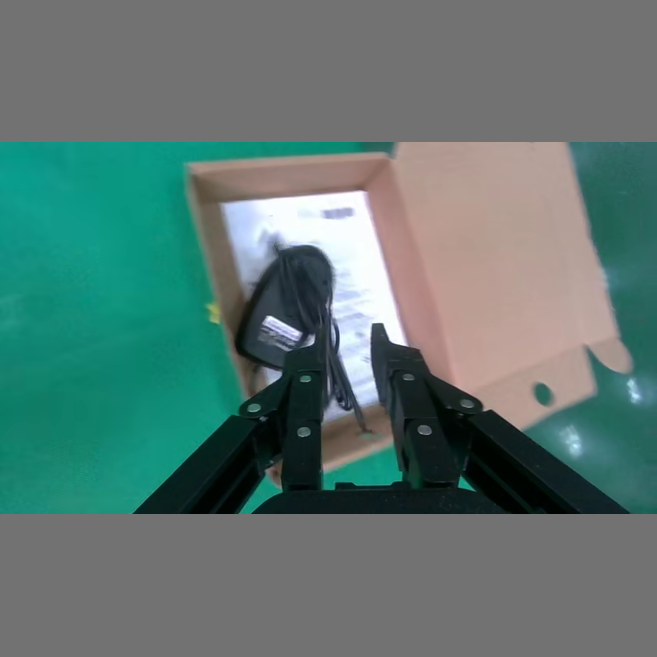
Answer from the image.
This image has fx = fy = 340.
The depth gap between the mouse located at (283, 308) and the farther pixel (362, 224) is 79 millimeters.
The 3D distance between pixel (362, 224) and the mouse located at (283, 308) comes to 141 millimeters.
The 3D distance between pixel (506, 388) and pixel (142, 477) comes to 324 millimeters.
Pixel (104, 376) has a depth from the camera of 242 millimeters.
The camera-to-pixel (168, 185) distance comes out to 280 millimeters.
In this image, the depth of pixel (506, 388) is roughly 329 millimeters.
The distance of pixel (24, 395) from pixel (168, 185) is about 187 millimeters.
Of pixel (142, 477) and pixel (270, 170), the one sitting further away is pixel (270, 170).
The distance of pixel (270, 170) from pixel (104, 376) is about 205 millimeters.
